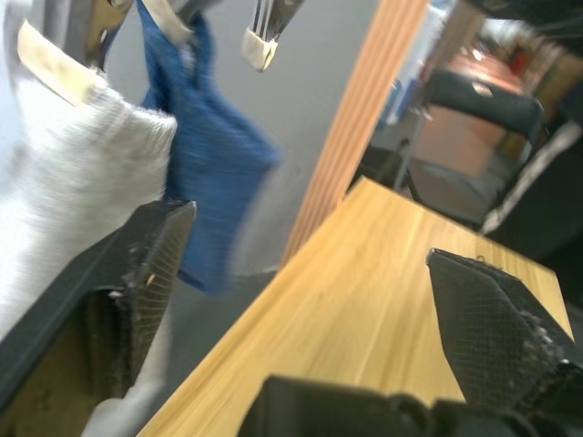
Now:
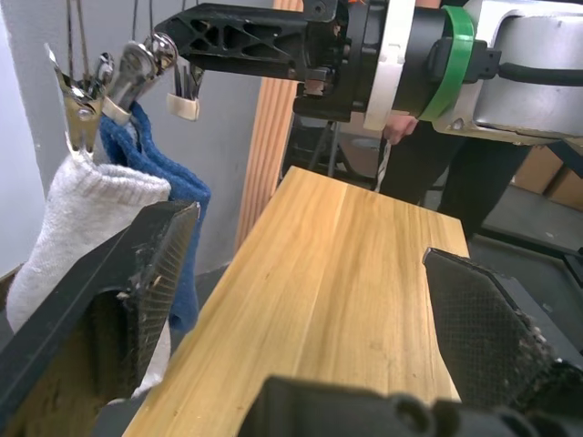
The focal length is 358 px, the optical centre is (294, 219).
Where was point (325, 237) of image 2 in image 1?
[393, 263]
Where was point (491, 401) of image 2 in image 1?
on the gripper
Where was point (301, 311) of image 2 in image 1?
[356, 348]
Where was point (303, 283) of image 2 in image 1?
[362, 313]
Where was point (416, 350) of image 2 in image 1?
hidden
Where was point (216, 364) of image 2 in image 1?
[246, 392]
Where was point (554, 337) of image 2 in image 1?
on the gripper
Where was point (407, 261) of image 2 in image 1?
hidden
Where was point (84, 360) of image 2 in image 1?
on the gripper
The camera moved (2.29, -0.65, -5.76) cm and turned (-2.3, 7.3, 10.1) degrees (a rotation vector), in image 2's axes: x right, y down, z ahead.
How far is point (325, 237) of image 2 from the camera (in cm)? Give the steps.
Same point in image 1: (393, 263)
Lens distortion: small
Without the rotation = (393, 263) rotated by (2.3, -7.3, -10.1) degrees = (350, 234)
Parallax in x = 350 - 325 = 25 px
Pixels from centre = 350 - 294 = 56 px
Depth = (focal length · move right - pixels from centre · move ahead) / parallax = (358 · 2.29 - 56 · (-5.76)) / 25 = (819.82 - (-322.56)) / 25 = 1142.38 / 25 = 45.7 cm
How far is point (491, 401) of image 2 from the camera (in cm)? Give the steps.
Same point in image 1: it moves with the camera, so can't triangulate
Depth ≈ 6.7 cm
